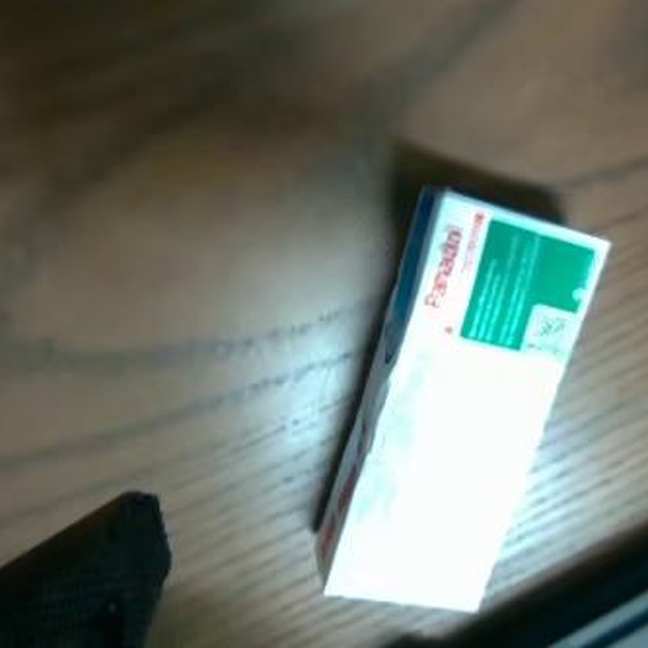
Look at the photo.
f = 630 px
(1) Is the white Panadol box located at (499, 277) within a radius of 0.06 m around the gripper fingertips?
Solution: nope
